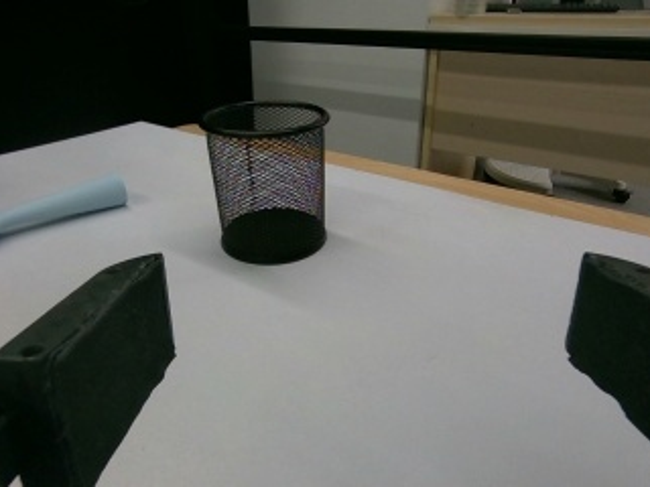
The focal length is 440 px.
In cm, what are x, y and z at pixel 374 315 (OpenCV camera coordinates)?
(3.1, 4.4, 26.9)

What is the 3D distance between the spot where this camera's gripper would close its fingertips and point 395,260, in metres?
0.217

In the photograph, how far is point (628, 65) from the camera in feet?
3.638

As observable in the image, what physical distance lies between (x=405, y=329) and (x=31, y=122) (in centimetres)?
144.5

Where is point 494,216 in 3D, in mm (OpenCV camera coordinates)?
(150, -24, 387)

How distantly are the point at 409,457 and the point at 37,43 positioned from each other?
152.3cm

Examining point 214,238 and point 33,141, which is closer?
point 214,238

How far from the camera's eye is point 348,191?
43.8 cm

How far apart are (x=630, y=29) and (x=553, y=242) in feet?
3.421

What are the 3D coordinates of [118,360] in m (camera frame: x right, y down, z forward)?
(-0.034, 0.019, 0.072)

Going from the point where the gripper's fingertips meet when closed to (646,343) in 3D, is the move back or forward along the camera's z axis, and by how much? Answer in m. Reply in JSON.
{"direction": "back", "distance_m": 0.037}

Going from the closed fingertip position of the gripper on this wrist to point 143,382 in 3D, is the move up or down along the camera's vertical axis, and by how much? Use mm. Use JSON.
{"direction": "down", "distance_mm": 17}

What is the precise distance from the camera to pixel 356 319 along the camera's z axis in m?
0.266

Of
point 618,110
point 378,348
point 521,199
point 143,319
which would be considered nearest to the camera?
point 143,319

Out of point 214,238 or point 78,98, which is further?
point 78,98

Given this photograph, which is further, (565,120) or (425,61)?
(425,61)

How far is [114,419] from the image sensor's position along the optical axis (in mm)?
71

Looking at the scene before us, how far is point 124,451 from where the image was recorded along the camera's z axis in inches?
7.47

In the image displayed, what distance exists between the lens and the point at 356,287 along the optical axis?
29.6 cm

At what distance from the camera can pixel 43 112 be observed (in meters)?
1.316

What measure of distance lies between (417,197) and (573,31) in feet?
3.331

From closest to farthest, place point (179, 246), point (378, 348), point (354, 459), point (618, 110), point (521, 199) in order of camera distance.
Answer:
point (354, 459) < point (378, 348) < point (179, 246) < point (521, 199) < point (618, 110)

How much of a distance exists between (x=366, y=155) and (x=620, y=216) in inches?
48.41

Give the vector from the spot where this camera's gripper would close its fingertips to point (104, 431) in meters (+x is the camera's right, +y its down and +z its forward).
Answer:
(-0.045, 0.021, -0.044)

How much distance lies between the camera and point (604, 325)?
0.278ft

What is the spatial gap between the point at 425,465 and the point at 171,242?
0.257 m

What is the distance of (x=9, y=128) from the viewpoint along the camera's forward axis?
1.264 meters
